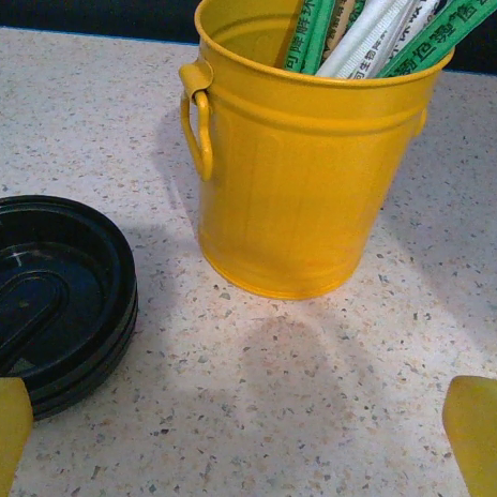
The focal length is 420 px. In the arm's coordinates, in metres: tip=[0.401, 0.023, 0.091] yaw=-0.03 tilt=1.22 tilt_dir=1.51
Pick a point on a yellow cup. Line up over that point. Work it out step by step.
Yellow cup: pixel (298, 153)
Where the gripper would land: (217, 491)
Error right in the picture ≈ 0.023 m
Error up in the picture ≈ 0.083 m
Picture right, in the arm's axes = (cos(yaw), sin(yaw)) = (cos(-0.03), sin(-0.03)) = (1.000, -0.030)
Picture up, in the arm's axes = (-sin(yaw), cos(yaw)) = (0.030, 1.000)
Move = error right × picture right + error up × picture up = 0.023 × (1.000, -0.030) + 0.083 × (0.030, 1.000) = (0.025, 0.082) m
Goal = tip + move = (0.401, 0.023) + (0.025, 0.082) = (0.426, 0.105) m
Length of the move = √(0.025² + 0.082²) = 0.086 m
Already lined up (within 0.02 m)? 0.086 ≥ 0.02, so no
